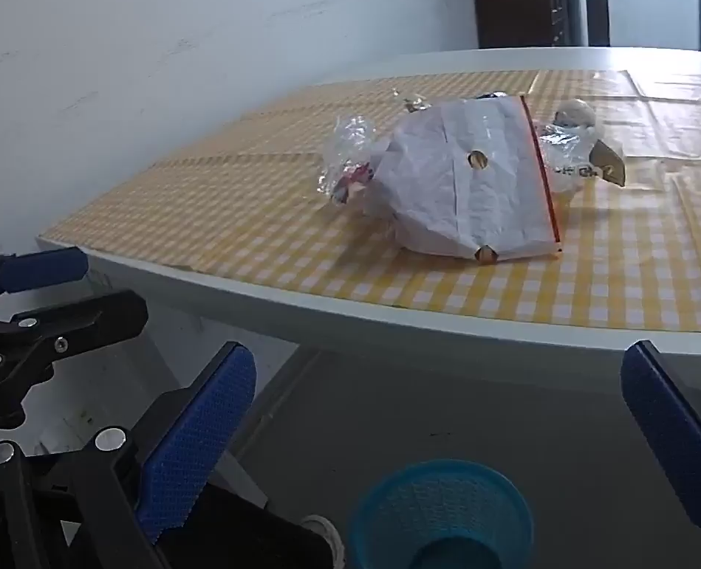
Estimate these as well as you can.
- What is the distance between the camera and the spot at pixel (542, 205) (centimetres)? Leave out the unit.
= 28
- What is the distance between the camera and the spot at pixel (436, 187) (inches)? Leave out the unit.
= 12
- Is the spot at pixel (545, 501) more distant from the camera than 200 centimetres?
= No.
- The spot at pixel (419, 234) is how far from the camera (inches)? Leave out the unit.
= 12
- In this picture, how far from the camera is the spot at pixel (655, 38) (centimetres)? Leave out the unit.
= 254
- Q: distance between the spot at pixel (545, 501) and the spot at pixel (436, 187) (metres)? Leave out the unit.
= 0.80
